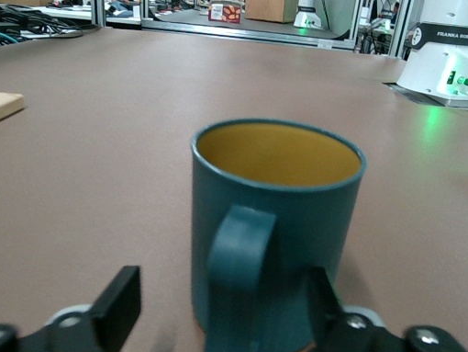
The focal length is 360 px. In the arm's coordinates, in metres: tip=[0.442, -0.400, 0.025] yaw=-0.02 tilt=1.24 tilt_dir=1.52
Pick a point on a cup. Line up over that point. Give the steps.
Cup: at (276, 222)
Going straight down, the gripper lands at: (220, 334)
Gap right in the image ≈ 0.017 m
Gap up in the image ≈ -0.017 m (measured in the arm's xy plane; from this camera angle, the point appears above the landing spot)
Image right, in the arm's axes = (cos(yaw), sin(yaw)) = (cos(-0.02), sin(-0.02)) = (1.000, -0.020)
Image up, in the arm's axes = (-sin(yaw), cos(yaw)) = (0.020, 1.000)
Move = gap right · image right + gap up · image up = 0.017 · (1.000, -0.020) + (-0.017) · (0.020, 1.000) = (0.017, -0.017) m
New position = tip + move = (0.442, -0.400) + (0.017, -0.017) = (0.459, -0.417) m
Length of the move = √(0.017² + (-0.017)²) = 0.024 m
Lined up already (within 0.02 m)? 0.024 ≥ 0.02, so no
